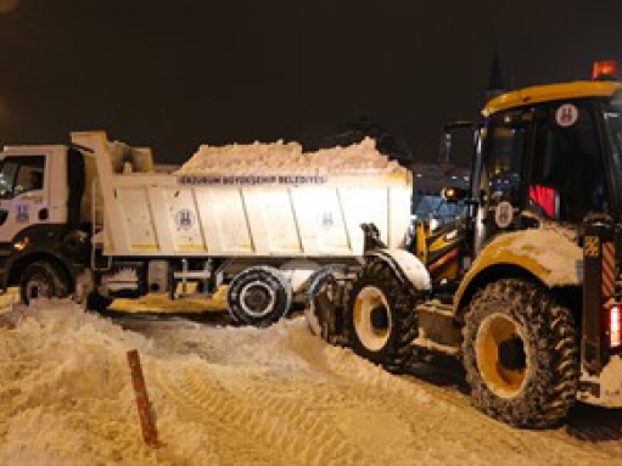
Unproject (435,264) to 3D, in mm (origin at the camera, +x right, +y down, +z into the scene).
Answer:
(1478, 377, 8577)

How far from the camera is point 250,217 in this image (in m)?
12.7

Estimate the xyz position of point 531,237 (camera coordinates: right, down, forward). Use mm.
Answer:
(1942, 43, 6304)

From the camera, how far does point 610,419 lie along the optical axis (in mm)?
6535

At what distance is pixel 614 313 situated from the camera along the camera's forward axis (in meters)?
5.50

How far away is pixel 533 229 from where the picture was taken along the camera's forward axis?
21.5 feet

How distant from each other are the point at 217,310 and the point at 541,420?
31.3 feet

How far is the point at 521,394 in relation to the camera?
5975 mm

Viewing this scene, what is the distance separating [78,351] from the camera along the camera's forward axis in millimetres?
7496

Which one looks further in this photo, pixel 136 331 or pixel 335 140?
pixel 335 140

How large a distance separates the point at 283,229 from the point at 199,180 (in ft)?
5.60

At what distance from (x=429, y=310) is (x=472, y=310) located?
1.10 meters

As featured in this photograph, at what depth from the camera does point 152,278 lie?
1300 cm

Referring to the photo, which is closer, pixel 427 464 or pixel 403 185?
pixel 427 464

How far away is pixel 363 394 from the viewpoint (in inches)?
268

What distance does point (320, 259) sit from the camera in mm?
12644

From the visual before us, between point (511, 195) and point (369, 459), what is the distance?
10.2ft

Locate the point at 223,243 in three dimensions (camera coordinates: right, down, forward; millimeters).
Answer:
(-1525, 191, 12790)

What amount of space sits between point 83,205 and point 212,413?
792 centimetres

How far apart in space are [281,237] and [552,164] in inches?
260

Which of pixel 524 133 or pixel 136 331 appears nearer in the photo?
pixel 524 133

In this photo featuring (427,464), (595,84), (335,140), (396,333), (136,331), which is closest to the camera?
(427,464)

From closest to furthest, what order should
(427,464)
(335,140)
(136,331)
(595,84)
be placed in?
(427,464), (595,84), (136,331), (335,140)
